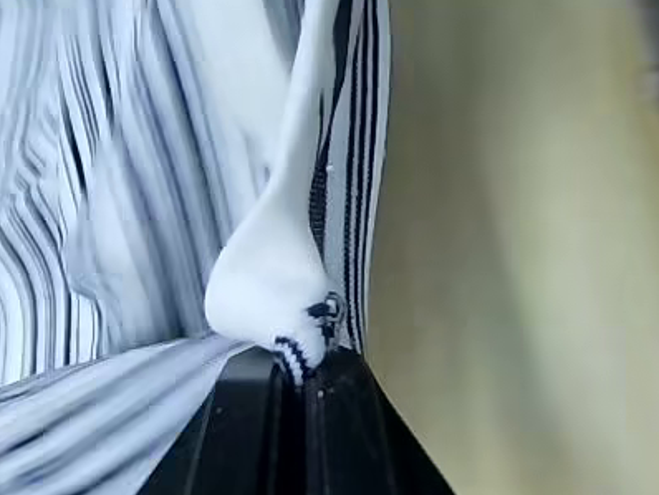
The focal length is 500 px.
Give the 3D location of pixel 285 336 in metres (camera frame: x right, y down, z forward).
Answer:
(-0.007, 0.015, 0.083)

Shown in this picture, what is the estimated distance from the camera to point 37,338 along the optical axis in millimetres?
185

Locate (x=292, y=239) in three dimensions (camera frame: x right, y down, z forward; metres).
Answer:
(-0.007, -0.001, 0.097)

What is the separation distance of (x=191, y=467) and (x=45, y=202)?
18.9cm

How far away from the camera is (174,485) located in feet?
0.18

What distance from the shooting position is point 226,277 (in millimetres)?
97

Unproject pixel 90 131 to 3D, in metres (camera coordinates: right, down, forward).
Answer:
(-0.100, -0.048, 0.218)

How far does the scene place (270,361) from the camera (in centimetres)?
7.6

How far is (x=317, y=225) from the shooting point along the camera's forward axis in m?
0.10

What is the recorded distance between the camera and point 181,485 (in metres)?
0.06

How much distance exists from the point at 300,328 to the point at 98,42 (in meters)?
0.21

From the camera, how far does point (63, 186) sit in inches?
8.31

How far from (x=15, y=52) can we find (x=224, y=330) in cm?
24.2

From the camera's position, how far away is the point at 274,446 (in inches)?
2.37

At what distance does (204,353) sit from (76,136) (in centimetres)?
15.6

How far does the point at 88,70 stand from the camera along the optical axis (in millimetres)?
236
